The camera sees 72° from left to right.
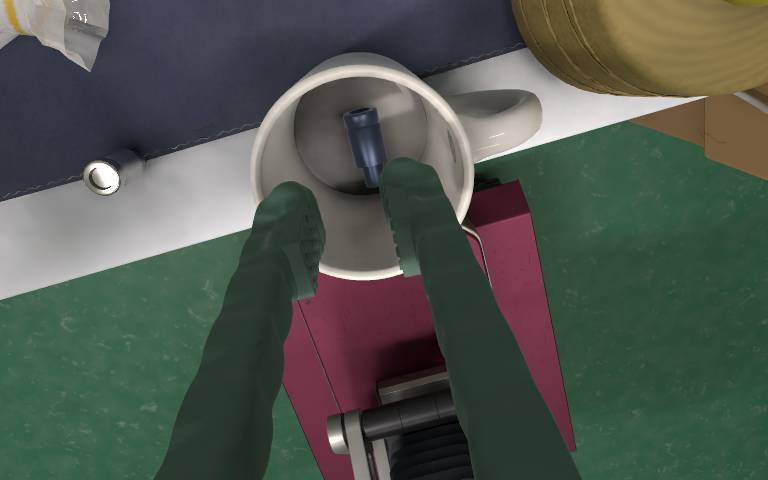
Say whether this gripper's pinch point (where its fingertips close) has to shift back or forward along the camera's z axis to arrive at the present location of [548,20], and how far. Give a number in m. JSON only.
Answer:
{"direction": "forward", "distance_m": 0.039}

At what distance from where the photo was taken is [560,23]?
0.20 m

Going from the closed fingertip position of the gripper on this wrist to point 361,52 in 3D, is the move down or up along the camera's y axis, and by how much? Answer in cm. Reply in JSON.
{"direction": "up", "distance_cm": 7.9}

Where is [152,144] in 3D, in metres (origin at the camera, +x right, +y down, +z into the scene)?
(-0.120, -0.050, 0.273)

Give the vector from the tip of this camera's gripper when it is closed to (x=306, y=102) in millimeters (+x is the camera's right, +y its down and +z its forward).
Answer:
(-28, -58, 88)

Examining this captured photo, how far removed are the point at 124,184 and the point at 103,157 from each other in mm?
15

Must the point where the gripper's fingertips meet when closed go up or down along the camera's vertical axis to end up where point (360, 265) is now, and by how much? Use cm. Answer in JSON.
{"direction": "down", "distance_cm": 2.0}

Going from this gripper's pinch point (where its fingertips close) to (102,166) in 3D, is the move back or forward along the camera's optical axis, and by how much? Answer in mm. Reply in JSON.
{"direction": "forward", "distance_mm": 65}

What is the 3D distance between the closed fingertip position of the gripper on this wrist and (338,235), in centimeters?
5.7

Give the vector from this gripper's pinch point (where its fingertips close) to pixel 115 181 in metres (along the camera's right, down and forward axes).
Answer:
(-0.112, -0.016, 0.068)

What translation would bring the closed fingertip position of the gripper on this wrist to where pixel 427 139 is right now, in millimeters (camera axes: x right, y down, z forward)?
(33, -41, 96)

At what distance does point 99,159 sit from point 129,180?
0.057 feet

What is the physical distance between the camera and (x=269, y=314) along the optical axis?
0.12 metres

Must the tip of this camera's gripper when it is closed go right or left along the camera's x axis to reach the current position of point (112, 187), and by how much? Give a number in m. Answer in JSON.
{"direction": "left", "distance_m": 0.114}

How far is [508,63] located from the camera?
0.27 m

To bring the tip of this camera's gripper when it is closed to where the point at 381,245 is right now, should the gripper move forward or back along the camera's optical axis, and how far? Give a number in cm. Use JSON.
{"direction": "forward", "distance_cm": 4.9}

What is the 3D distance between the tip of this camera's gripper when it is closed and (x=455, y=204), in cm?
4.5

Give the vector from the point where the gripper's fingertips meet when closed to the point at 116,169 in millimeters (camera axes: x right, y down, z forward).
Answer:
(-111, -22, 67)

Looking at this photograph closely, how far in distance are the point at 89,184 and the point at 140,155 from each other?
0.04m

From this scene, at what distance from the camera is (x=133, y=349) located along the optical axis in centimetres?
119.3
